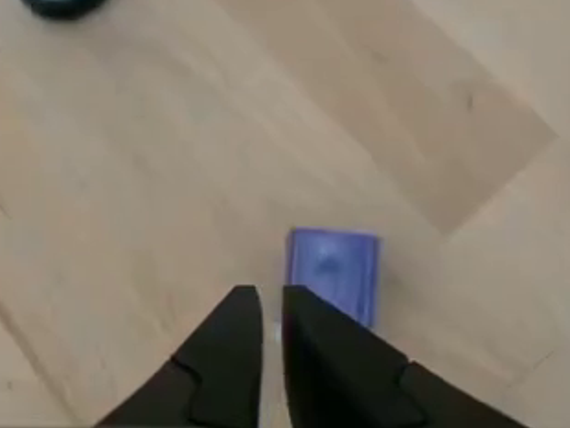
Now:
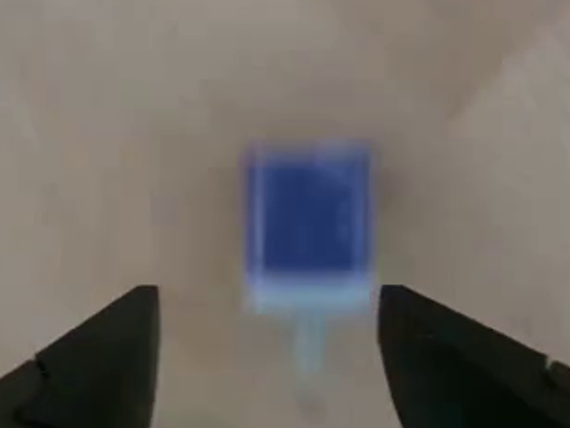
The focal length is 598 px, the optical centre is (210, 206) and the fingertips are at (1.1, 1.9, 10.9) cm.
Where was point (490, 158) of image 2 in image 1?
[474, 266]
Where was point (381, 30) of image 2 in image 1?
[397, 165]
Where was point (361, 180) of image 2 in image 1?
[371, 253]
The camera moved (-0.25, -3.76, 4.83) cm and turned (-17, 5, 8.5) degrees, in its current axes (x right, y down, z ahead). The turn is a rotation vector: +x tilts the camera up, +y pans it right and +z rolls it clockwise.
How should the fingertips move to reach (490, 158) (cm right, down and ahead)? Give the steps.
Same point in image 1: (474, 266)
Lens distortion: small
Without the rotation = (474, 266) rotated by (17, -5, -8.5) degrees = (412, 52)
Disparity in y = 52 - 158 = -106 px
Pixels from centre = 52 - 206 = -154 px
Depth = (focal length × move down - pixels from centre × move ahead) / disparity = (598 × (-3.76) - (-154) × 4.83) / (-106) = (-2248.48 - (-743.82)) / (-106) = -1504.66 / (-106) = 14.2 cm
Right of the camera = (x - centre x) × depth / focal length = (490 - 210) × 14.2 / 598 = 6.6 cm
Down from the camera = (y - centre y) × depth / focal length = (158 - 206) × 14.2 / 598 = -1.1 cm
From the fingertips = (right, down, depth) - fingertips = (6.6, -1.1, 14.2) - (1.1, 1.9, 10.9) = (5.5, -3.0, 3.3) cm
Is that point where the fingertips would close? no
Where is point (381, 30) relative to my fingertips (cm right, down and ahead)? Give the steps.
Same point in image 1: (397, 165)
Lens distortion: small
Without the rotation = (397, 165) rotated by (17, -5, -8.5) degrees = (330, -44)
Disparity in y = -44 - 30 = -74 px
Pixels from centre = -44 - 206 = -250 px
Depth = (focal length × move down - pixels from centre × move ahead) / disparity = (598 × (-3.76) - (-250) × 4.83) / (-74) = (-2248.48 - (-1207.5)) / (-74) = -1040.98 / (-74) = 14.1 cm
Right of the camera = (x - centre x) × depth / focal length = (381 - 210) × 14.1 / 598 = 4.0 cm
Down from the camera = (y - centre y) × depth / focal length = (30 - 206) × 14.1 / 598 = -4.1 cm
From the fingertips = (right, down, depth) - fingertips = (4.0, -4.1, 14.1) - (1.1, 1.9, 10.9) = (2.9, -6.0, 3.2) cm
Is that point where the fingertips would close? no
